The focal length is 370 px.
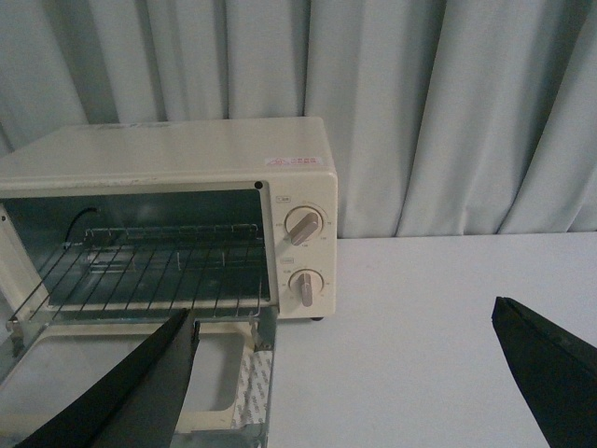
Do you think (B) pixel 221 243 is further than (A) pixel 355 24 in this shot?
Yes

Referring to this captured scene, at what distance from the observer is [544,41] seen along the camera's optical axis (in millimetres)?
451

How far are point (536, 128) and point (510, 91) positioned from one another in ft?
0.259

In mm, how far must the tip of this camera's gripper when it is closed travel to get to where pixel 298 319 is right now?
372

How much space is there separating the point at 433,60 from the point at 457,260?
0.286 m

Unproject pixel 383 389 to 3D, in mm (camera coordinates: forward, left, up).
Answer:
(376, -86, -164)

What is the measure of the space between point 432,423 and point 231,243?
1.029 feet

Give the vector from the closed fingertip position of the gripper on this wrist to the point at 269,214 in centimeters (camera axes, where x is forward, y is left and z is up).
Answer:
(25.1, 3.6, 3.6)

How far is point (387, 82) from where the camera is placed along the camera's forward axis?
0.477 meters

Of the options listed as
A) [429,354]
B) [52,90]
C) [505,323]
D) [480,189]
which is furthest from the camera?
[480,189]

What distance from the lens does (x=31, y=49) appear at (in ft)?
1.449

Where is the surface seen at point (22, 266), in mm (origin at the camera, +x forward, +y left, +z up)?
(378, 284, -39)

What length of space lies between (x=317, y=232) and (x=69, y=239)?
333 mm

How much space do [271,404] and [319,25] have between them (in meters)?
0.420

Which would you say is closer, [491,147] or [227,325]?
[227,325]

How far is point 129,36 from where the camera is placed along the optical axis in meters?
0.440

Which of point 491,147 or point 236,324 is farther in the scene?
point 491,147

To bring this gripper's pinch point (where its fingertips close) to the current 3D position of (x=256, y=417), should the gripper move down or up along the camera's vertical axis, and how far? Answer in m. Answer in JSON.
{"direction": "down", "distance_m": 0.158}

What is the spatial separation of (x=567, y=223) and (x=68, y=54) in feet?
2.514

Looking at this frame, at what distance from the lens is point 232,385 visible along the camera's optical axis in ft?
1.255

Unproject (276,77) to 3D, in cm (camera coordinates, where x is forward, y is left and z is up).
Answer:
(47.4, 2.9, 19.4)

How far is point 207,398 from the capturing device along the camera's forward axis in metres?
0.368

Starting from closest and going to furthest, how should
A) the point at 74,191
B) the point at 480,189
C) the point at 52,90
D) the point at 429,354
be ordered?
1. the point at 74,191
2. the point at 429,354
3. the point at 52,90
4. the point at 480,189

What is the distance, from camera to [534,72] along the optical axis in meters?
0.471

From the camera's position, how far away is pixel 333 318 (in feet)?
1.517

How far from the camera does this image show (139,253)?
0.489m

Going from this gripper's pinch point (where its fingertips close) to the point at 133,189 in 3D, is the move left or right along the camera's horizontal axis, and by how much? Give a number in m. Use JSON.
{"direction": "left", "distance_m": 0.157}
